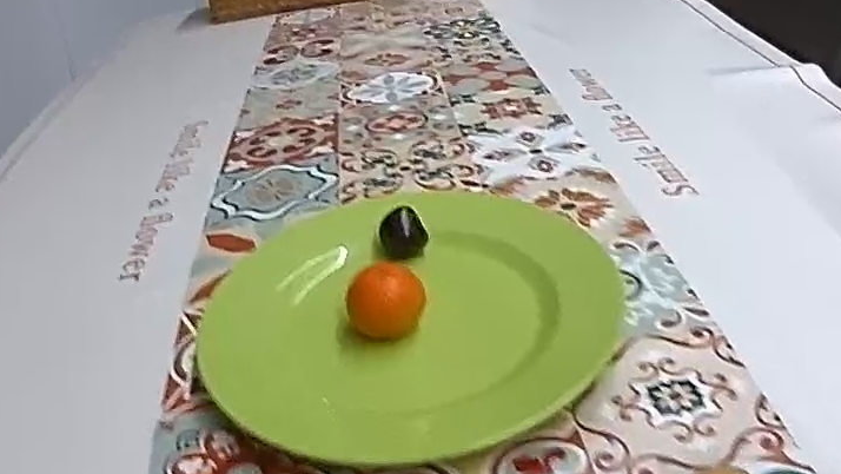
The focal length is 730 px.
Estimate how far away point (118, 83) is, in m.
0.779
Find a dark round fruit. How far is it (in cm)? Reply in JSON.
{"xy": [403, 232], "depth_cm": 40.6}
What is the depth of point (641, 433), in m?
0.313
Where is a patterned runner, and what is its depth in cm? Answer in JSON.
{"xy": [418, 118], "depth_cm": 60.5}
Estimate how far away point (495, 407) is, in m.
0.308
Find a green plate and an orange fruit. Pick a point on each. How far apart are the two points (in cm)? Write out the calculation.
Green plate: pixel (489, 354), depth ≈ 35.0 cm
Orange fruit: pixel (385, 301), depth ≈ 34.6 cm
Gap across the image ≈ 5.6 cm
Depth gap = 35.0 - 34.6 = 0.4 cm
Total distance = √(gap across the image² + depth gap²) = √(5.6² + 0.4²) = 5.6 cm
